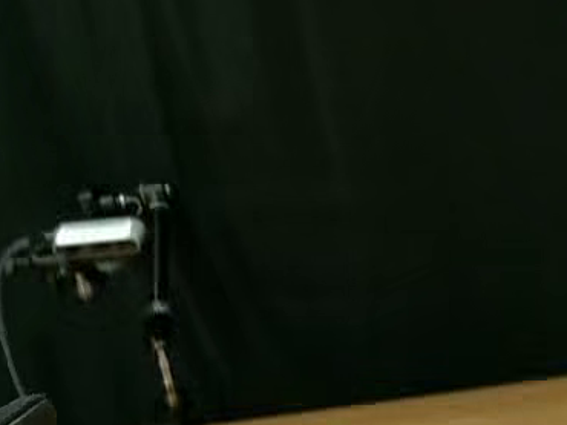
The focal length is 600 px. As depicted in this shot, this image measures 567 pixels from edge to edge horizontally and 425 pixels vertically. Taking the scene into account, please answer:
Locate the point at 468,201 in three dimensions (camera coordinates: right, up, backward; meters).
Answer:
(0.232, 0.013, -0.729)

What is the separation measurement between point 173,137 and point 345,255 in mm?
260

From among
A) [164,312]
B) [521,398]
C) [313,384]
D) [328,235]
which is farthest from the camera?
[313,384]

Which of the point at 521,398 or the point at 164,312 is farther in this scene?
the point at 164,312

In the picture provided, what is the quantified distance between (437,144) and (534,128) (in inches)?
4.71

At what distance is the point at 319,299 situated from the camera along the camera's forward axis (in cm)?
78.0

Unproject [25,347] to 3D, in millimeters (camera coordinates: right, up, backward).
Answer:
(-341, -180, -824)

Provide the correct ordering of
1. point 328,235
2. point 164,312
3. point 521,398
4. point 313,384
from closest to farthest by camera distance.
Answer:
point 521,398, point 164,312, point 328,235, point 313,384

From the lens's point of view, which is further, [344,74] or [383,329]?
[383,329]

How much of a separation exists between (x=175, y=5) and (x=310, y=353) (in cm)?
47.1

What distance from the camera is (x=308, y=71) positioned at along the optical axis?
0.72 m

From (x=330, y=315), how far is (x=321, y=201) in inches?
6.02

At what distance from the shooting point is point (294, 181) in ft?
2.46

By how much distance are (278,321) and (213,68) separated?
0.33 m

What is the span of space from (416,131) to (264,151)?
188 mm

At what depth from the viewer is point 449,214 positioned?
735 millimetres

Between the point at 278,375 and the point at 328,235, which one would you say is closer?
the point at 328,235

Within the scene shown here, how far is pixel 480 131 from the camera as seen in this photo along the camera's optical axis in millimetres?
709

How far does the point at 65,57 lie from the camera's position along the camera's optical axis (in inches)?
29.24

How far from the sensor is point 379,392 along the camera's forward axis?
80.1 cm

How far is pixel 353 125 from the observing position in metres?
0.72

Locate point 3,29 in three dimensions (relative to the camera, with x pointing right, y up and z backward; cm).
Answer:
(-33.2, 21.9, -74.2)

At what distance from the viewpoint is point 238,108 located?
0.73 meters
